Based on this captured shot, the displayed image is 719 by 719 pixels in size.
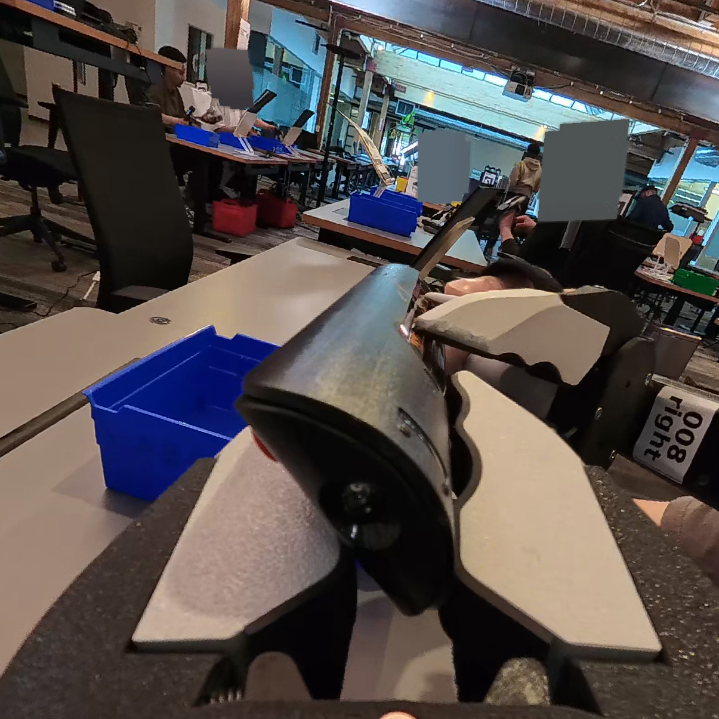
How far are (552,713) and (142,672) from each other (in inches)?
1.91

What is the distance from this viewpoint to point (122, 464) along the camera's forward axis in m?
0.435

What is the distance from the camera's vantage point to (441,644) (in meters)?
0.368

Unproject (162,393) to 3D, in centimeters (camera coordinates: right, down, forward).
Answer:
(-20.3, 4.0, 52.4)

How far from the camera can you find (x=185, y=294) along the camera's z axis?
42.38 inches

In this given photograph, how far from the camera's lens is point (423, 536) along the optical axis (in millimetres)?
68

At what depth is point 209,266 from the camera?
3679 mm

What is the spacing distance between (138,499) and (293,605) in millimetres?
444

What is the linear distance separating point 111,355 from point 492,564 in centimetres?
71.6

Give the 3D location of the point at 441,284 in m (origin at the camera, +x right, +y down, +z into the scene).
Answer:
(0.301, -0.256, 1.723)

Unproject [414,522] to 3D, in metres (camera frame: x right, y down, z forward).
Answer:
(0.008, 0.024, 0.067)

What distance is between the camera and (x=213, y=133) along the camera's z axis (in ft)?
14.106

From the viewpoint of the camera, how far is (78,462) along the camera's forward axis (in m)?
0.482

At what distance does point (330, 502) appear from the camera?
6.9 cm

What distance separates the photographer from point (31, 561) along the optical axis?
0.370m
